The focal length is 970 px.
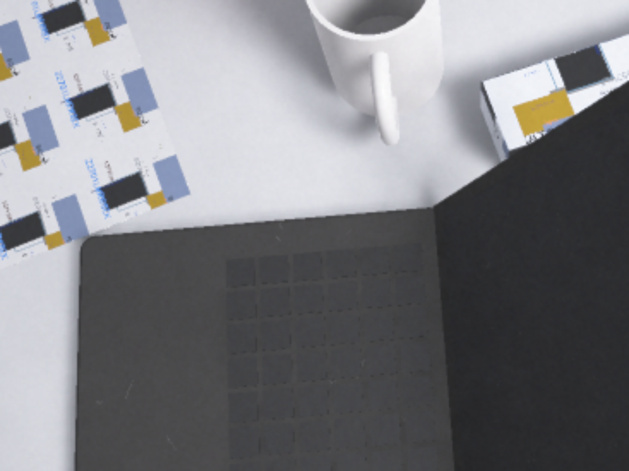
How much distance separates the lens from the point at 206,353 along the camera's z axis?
550 mm

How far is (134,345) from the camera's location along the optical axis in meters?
0.558

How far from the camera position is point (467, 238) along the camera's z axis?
515 millimetres

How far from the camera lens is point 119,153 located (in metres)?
0.607

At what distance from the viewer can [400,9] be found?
591 mm

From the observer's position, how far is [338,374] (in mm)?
533
